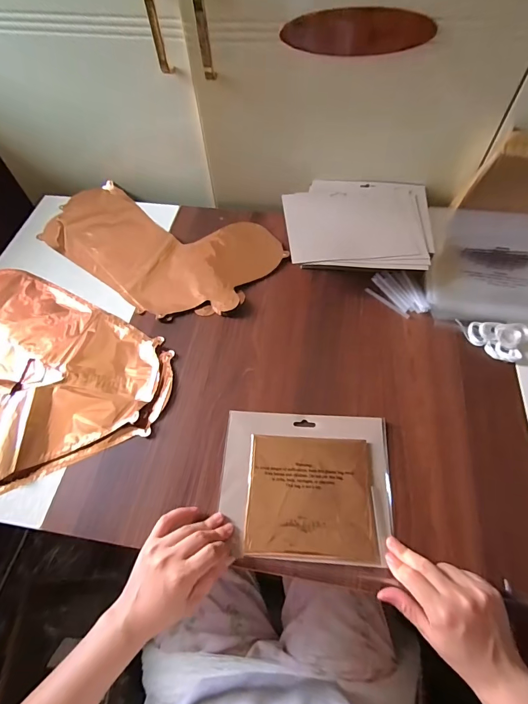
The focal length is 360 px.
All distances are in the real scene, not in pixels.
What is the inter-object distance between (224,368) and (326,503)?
222 millimetres

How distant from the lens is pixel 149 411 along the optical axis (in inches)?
18.87

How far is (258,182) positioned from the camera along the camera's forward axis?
0.699m

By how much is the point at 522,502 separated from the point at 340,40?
2.010 ft

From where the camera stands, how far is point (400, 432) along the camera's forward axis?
45.5 cm

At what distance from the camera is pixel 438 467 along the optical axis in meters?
0.433

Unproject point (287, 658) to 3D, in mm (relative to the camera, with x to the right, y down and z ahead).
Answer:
(32, 407, 480)

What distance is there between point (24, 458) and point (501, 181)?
766 mm

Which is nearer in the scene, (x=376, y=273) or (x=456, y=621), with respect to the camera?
(x=456, y=621)

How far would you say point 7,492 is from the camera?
1.415 ft

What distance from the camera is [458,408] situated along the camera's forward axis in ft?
1.534

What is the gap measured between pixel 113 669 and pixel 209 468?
197 millimetres

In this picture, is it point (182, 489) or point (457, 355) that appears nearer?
point (182, 489)

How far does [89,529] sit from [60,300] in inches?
14.17

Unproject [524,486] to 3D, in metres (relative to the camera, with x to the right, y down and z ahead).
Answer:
(0.303, 0.157, 0.421)

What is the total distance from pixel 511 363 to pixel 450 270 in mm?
164

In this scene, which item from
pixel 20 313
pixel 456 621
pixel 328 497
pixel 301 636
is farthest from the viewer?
pixel 20 313

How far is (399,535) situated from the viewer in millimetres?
397

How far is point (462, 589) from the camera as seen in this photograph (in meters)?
0.333

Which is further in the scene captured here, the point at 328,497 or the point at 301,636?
the point at 301,636

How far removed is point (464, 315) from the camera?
1.763 ft

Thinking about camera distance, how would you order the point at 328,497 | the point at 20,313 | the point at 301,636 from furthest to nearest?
the point at 20,313
the point at 301,636
the point at 328,497

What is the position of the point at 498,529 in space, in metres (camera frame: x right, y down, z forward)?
(0.259, 0.195, 0.398)
